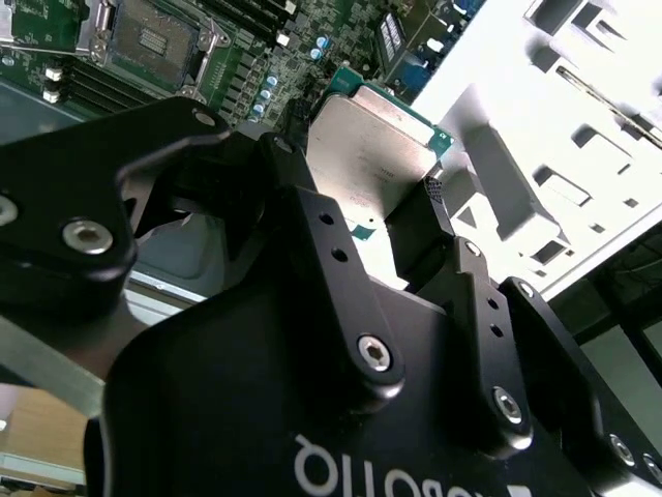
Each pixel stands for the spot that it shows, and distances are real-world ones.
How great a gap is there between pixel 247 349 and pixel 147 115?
0.201 ft

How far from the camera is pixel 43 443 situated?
3.737ft

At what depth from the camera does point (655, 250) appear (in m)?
1.479

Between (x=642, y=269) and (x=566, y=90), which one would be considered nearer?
(x=566, y=90)

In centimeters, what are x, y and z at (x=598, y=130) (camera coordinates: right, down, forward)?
(24.2, -10.4, 36.4)

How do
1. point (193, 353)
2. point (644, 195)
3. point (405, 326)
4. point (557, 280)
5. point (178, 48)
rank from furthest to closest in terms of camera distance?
point (557, 280) → point (644, 195) → point (178, 48) → point (405, 326) → point (193, 353)

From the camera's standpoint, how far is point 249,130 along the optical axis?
12.7 centimetres

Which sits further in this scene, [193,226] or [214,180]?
[193,226]

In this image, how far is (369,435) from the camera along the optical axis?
0.066m

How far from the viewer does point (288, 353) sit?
0.231ft

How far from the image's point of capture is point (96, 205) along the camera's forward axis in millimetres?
68

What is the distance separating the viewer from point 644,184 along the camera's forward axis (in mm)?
406

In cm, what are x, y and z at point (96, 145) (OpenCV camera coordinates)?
(-4.5, -2.0, 7.9)

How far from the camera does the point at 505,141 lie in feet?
1.229

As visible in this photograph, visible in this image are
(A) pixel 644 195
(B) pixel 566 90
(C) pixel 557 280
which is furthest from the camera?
(C) pixel 557 280

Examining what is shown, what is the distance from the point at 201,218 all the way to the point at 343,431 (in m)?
0.306

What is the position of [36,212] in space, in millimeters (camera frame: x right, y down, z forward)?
(-45, -5, 62)

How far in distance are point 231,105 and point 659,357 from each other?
1.480 meters

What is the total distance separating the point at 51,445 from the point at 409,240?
55.17 inches

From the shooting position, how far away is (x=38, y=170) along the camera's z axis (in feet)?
0.224

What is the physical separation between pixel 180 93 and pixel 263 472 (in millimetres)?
344

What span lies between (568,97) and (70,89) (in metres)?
0.420

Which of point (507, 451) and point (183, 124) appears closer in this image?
point (507, 451)
